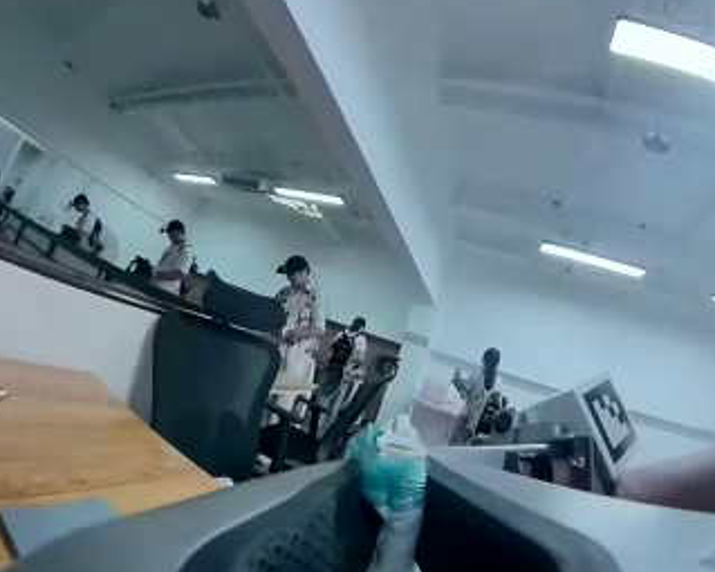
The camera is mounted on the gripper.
How distant is the teal fabric near (x=388, y=555) from the point at (x=122, y=128)?
Answer:
21.4ft
Is the teal fabric near (x=388, y=555) farther from the camera than the point at (x=617, y=131), or is it the other way around?
Answer:
The point at (x=617, y=131)
How far is the point at (x=122, y=128) from where the picture was taken?
Answer:
15.3ft
Depth to the point at (x=263, y=382), please.
Answer:
4.1ft
I'd like to know which is nearer the camera: the point at (x=357, y=54) or the point at (x=359, y=173).
Answer:
The point at (x=357, y=54)
Q: distance between the point at (x=263, y=382) and the point at (x=617, y=131)?
Answer:
10.0ft
Estimate how far from the lens the point at (x=592, y=297) is.
Answer:
13.1ft
The point at (x=357, y=54) and the point at (x=359, y=173): distance?
Answer:
2.4ft
